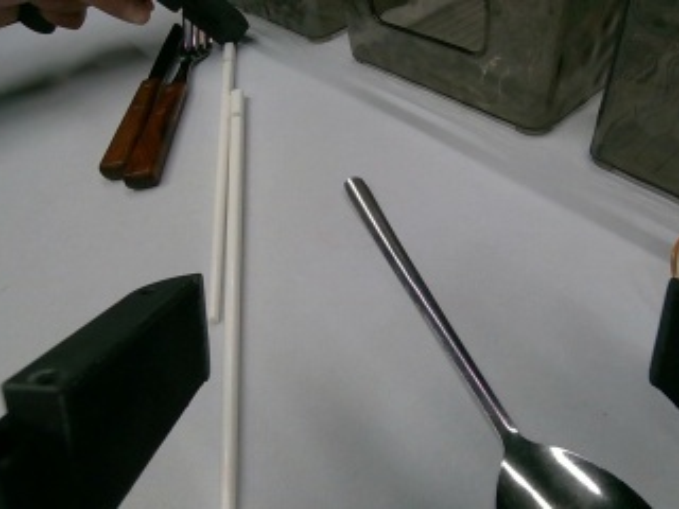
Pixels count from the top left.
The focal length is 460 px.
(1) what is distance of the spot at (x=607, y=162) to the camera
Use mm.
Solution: Maybe 190mm.
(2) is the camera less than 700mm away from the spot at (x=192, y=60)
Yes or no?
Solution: yes
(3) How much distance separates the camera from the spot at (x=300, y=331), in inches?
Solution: Roughly 6.7in.
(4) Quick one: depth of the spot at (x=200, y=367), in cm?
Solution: Maybe 8.7cm.
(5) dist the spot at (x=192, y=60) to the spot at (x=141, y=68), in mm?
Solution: That's roughly 43mm.
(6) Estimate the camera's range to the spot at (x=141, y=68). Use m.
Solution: Approximately 0.355m.
